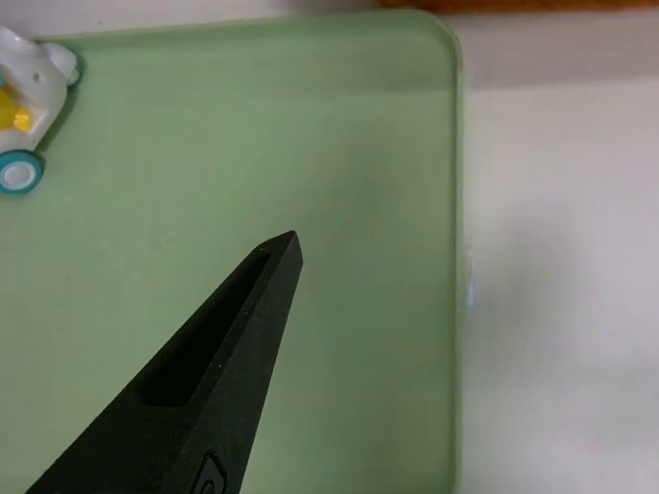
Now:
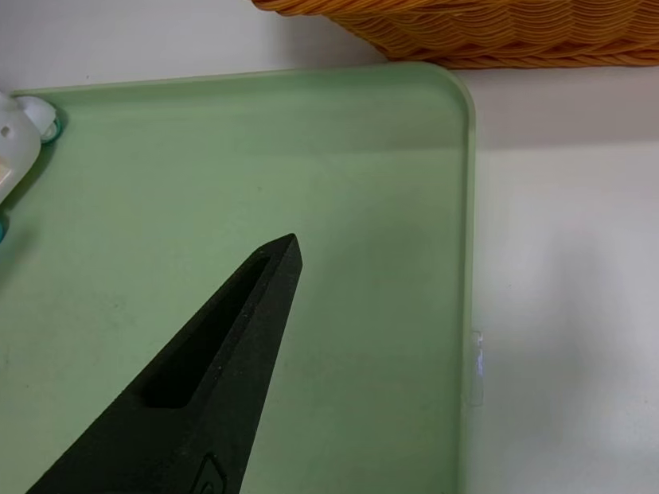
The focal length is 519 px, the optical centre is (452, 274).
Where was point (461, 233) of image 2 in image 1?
[452, 164]
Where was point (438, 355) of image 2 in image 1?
[435, 267]
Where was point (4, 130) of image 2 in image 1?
[35, 76]
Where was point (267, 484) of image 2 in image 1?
[297, 375]
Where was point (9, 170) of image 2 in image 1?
[42, 113]
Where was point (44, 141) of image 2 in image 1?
[68, 85]
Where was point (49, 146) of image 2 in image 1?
[73, 90]
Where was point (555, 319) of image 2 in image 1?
[532, 236]
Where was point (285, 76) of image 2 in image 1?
[288, 23]
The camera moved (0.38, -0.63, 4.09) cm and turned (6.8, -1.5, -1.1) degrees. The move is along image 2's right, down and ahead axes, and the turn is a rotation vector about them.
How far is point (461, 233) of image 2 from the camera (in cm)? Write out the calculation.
In image 1: (452, 164)
Lens distortion: small
Corrected for the turn = (452, 164) rotated by (-6.8, 1.5, 1.1) degrees = (467, 227)
Shift in x = 467 - 461 = 6 px, too small to triangulate
Depth by eye ≈ 22.7 cm
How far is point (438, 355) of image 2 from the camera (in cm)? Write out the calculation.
In image 1: (435, 267)
Lens distortion: small
Corrected for the turn = (435, 267) rotated by (-6.8, 1.5, 1.1) degrees = (448, 329)
Shift in y = 329 - 355 = -26 px
Pixels from centre = 329 - 274 = 55 px
Depth = (focal length × move down - pixels from centre × move ahead) / shift = (519 × (-0.63) - 55 × 4.09) / (-26) = (-326.97 - 224.95) / (-26) = -551.92 / (-26) = 21.2 cm
